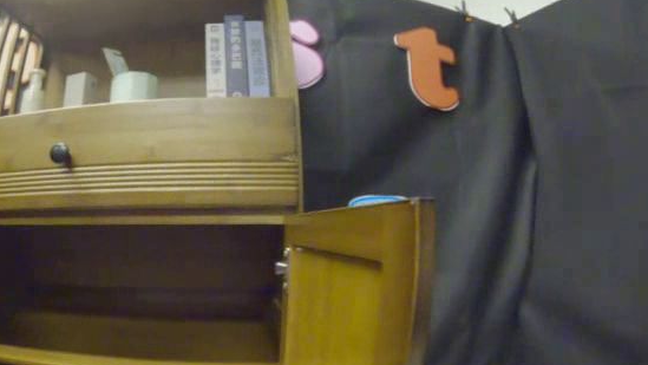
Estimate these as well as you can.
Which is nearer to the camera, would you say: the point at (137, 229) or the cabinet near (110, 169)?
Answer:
cabinet near (110, 169)
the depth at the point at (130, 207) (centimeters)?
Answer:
35
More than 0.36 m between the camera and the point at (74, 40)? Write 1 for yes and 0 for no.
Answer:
1
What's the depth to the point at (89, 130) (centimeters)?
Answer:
35
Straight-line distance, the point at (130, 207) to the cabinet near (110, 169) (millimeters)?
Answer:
51
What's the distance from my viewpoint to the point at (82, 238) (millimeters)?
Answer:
610
